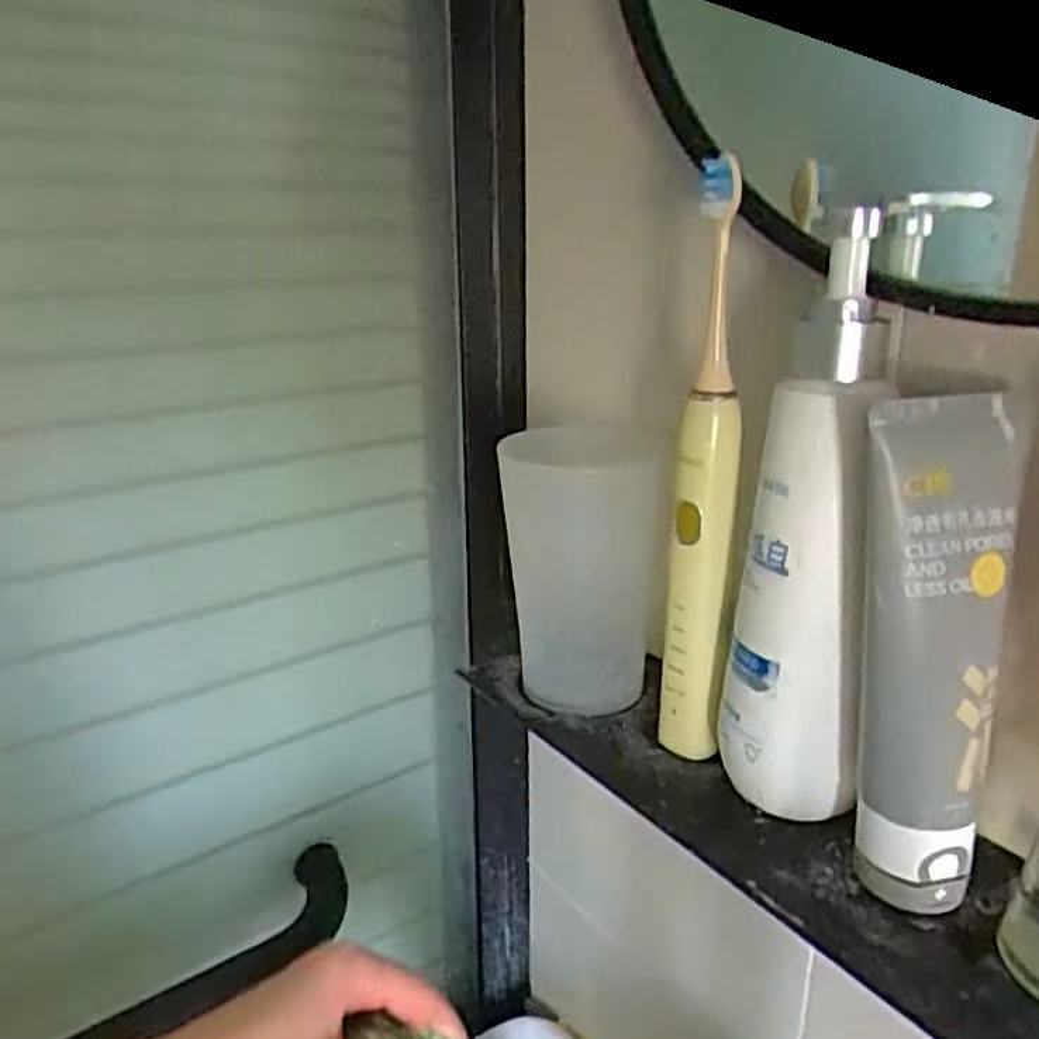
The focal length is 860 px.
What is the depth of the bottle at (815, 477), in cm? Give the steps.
Edge pixels: (850, 210), (792, 822)
Real size ≈ 20.9 cm
Size in the image = sqrt((850 - 792)^2 + (822 - 210)^2) = 615 px
Depth = focal length * real size / size in the image = 860 * 20.9 / 615 = 29.2 cm
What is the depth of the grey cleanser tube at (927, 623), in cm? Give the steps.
Edge pixels: (948, 393), (927, 914)
Real size ≈ 16.9 cm
Size in the image = sqrt((948 - 927)^2 + (914 - 393)^2) = 521 px
Depth = focal length * real size / size in the image = 860 * 16.9 / 521 = 27.9 cm
